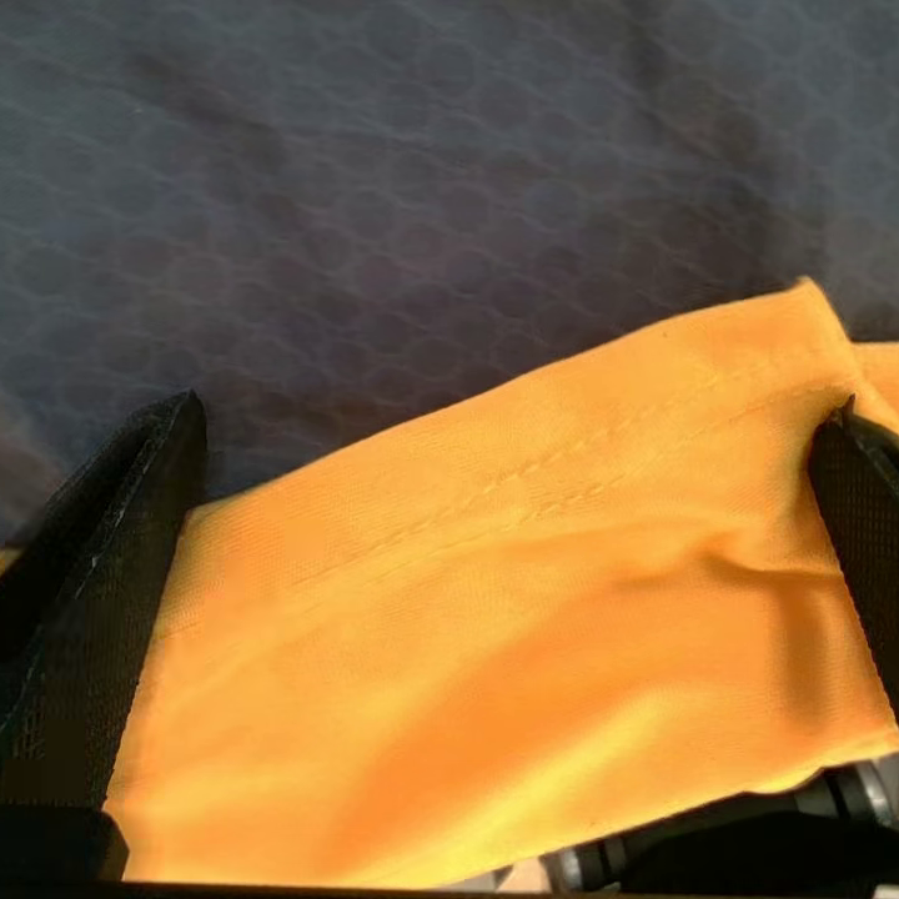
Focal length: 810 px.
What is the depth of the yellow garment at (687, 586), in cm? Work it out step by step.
Real size ≈ 7.5 cm
Opposite edges: (619, 341), (744, 789)
Apparent size = √((744 − 619)² + (789 − 341)²) = 465 px
Depth = focal length × real size ÷ apparent size = 810 × 7.5 ÷ 465 = 13.1 cm
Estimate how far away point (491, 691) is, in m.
0.125
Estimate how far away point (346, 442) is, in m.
0.123
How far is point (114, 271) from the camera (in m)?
0.104
